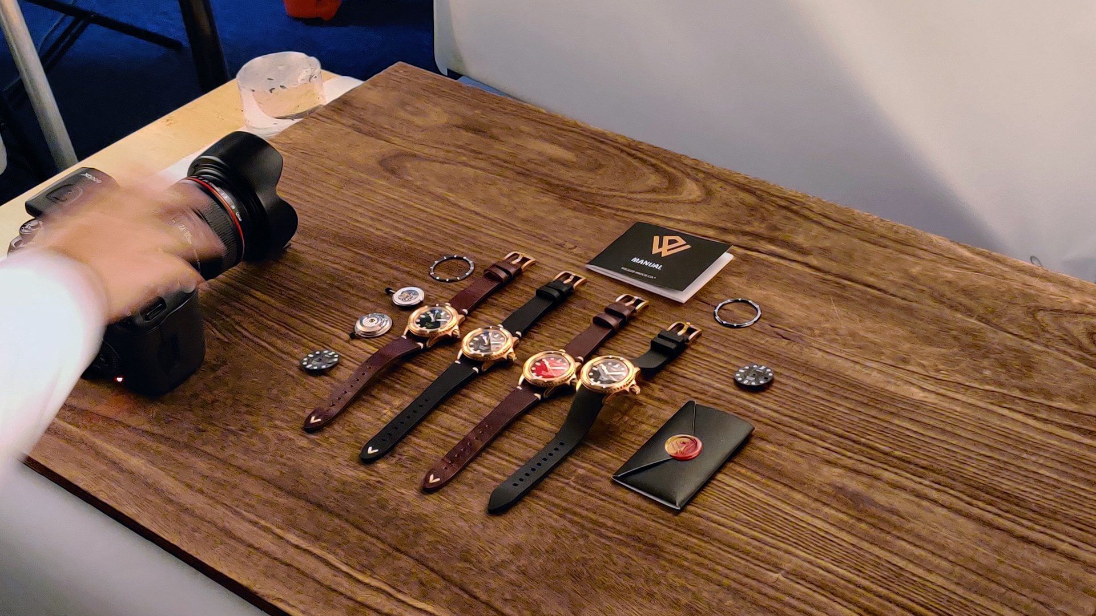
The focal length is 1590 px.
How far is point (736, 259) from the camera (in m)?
1.354
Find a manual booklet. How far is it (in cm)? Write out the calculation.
Location: (662, 260)
Edges: (587, 263), (729, 262)
Size in pixels = √((729 - 587)² + (263 - 262)²) = 142 px
Real size ≈ 12.0 cm
Depth = focal length · real size / size in pixels = 1590 · 12.0 / 142 = 134.4 cm
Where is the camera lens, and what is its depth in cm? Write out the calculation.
Location: (241, 201)
Edges: (234, 133), (248, 260)
Size in pixels = √((248 - 234)² + (260 - 133)²) = 128 px
Real size ≈ 10.6 cm
Depth = focal length · real size / size in pixels = 1590 · 10.6 / 128 = 131.7 cm
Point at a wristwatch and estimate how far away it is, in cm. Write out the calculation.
Location: (420, 336)
Edges: (306, 423), (530, 256)
Size in pixels = √((530 - 306)² + (423 - 256)²) = 279 px
Real size ≈ 22.4 cm
Depth = focal length · real size / size in pixels = 1590 · 22.4 / 279 = 127.7 cm
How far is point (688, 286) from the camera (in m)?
1.319
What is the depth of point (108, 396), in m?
1.243
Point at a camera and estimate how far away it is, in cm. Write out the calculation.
Location: (178, 313)
Edges: (96, 377), (264, 140)
Size in pixels = √((264 - 96)² + (377 - 140)²) = 291 px
Real size ≈ 23.5 cm
Depth = focal length · real size / size in pixels = 1590 · 23.5 / 291 = 128.4 cm
